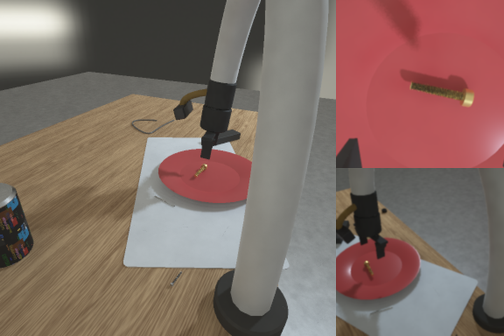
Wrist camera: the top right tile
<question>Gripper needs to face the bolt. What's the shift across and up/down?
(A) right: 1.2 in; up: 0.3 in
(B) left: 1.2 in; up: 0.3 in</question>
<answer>A</answer>
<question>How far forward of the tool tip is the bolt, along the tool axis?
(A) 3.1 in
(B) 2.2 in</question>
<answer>B</answer>
